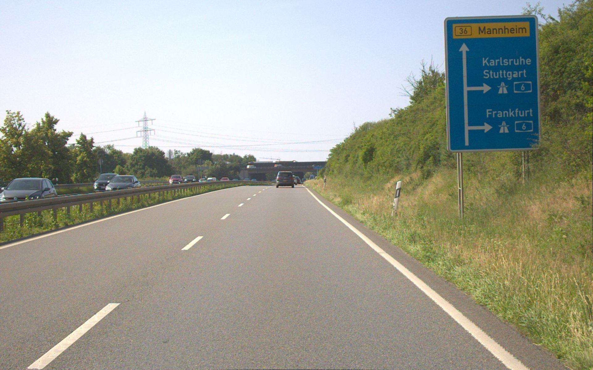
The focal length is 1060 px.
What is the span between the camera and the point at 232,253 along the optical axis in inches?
737

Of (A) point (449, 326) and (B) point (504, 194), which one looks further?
(B) point (504, 194)

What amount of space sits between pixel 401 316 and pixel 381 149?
66303 millimetres

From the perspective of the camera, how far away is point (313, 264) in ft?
54.7

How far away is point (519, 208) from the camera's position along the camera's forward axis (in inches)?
1001

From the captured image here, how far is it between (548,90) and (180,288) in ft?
57.7

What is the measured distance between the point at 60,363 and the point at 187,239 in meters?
14.3

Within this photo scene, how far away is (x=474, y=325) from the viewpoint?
33.6 ft

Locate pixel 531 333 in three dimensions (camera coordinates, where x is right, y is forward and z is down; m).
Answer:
(2.18, 9.76, 1.40)

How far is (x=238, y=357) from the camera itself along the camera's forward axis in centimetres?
852

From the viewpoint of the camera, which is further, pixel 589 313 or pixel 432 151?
pixel 432 151

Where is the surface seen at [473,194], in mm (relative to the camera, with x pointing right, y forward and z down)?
(5558, 32915, 412)

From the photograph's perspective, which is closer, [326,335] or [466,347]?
[466,347]

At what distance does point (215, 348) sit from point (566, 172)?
59.3 ft

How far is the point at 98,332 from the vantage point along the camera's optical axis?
31.9 ft

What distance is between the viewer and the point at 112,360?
27.6 ft

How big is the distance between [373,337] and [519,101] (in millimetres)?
19923

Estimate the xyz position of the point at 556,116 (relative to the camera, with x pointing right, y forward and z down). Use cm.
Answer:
(763, 3080, -187)

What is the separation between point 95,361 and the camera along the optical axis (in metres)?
8.33

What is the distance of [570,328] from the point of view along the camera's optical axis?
9.25m

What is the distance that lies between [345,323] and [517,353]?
2089mm

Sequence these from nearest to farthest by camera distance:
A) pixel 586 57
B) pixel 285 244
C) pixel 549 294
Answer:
pixel 549 294
pixel 285 244
pixel 586 57

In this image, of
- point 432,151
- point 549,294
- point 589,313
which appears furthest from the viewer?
point 432,151
